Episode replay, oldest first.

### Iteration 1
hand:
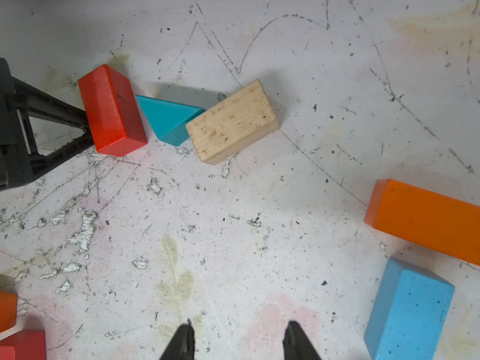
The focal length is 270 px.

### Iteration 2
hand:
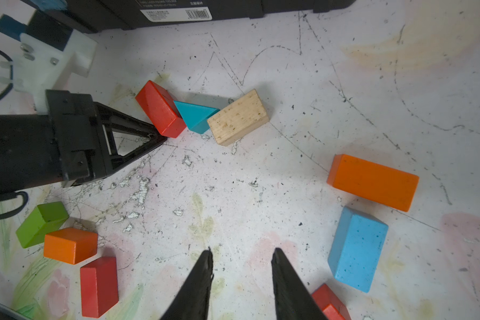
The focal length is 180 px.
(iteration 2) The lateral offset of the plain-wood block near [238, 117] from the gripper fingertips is 0.1 inches left.
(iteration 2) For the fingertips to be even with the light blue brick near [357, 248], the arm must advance 1.8 inches.
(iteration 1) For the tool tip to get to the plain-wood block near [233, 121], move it 0.1 inches left, 1.6 inches up and 4.9 inches forward.
